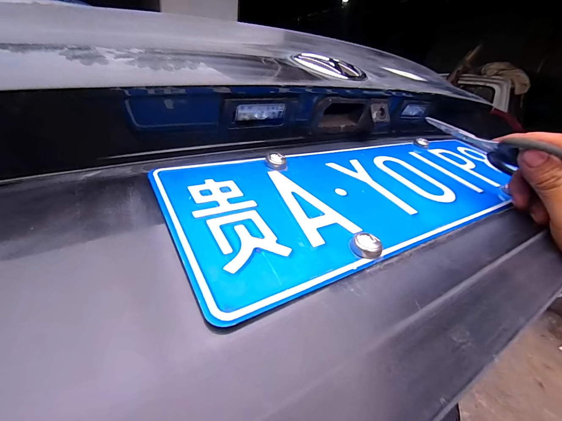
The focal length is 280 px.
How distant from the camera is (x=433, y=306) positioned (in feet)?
0.48

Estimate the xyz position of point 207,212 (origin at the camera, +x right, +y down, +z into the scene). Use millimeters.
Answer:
(-46, 1, 173)

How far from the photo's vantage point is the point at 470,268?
0.18 metres

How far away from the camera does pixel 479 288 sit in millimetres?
164

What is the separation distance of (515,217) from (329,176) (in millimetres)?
171

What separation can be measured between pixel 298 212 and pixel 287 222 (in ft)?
0.05

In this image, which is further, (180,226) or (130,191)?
(130,191)

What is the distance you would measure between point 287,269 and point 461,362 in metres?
0.10

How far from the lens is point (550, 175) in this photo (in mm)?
217

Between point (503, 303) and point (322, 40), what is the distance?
1.331 feet

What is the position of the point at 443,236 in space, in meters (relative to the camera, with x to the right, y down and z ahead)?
(0.121, 0.019, 0.205)

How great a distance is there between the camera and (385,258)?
0.17 metres

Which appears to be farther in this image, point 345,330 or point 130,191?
point 130,191

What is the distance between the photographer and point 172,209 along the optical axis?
169 mm

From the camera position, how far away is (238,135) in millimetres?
248

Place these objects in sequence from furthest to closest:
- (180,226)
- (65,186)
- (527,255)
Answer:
(527,255) → (65,186) → (180,226)

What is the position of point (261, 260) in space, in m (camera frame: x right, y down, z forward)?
(-0.011, 0.027, 0.151)

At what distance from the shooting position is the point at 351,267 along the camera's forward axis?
6.23 inches

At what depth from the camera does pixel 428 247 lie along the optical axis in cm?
19.0

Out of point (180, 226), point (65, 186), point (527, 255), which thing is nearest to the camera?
point (180, 226)

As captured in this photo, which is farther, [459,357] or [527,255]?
[527,255]

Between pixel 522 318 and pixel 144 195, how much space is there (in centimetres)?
24.6

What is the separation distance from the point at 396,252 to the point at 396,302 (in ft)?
0.14
